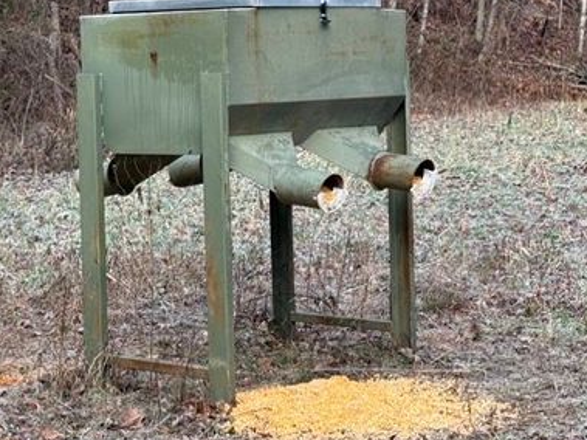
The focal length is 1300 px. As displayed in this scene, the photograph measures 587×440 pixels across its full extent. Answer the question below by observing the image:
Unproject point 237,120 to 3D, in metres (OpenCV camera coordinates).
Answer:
(-0.24, -0.43, 5.54)

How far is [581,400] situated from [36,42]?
440 inches

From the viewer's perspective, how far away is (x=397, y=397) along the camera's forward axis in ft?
18.8

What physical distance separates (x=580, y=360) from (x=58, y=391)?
2510 mm

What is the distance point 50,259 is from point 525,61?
57.0 feet

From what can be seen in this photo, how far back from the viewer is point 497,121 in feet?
55.0

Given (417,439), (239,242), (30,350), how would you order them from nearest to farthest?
(417,439) → (30,350) → (239,242)

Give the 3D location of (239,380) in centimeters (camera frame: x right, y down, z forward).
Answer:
(-26, 76, 625)

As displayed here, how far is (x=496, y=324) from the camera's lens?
23.8ft

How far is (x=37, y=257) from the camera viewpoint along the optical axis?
891 cm

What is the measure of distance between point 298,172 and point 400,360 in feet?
4.88

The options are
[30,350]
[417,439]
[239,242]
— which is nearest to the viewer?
[417,439]

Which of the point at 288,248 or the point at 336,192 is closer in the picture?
the point at 336,192

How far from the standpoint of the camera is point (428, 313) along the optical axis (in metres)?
7.52

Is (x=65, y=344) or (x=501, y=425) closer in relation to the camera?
(x=501, y=425)

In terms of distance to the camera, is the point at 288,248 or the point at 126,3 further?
the point at 288,248

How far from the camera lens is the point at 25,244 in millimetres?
9437

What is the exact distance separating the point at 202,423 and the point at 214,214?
2.87ft

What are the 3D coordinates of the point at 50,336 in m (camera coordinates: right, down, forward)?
(-1.31, 0.63, 7.03)

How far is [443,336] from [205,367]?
1.73 meters

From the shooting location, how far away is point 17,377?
243 inches

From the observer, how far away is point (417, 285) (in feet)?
26.3

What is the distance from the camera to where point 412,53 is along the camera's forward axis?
2167 cm
